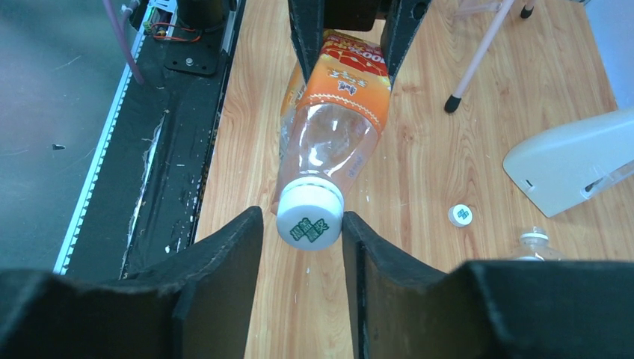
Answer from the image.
Does the label at pixel column 348, row 82 lie left or right of the jaws?
A. right B. left

A.

How far is the label at pixel column 348, row 82 beyond where the jaws currently end, along the gripper axis?
A. 6.6 cm B. 13.6 cm C. 27.9 cm D. 3.2 cm

A.

How far is the white cap at pixel column 311, row 198 from the end of the gripper fingers in centimeters?

1.5 cm.

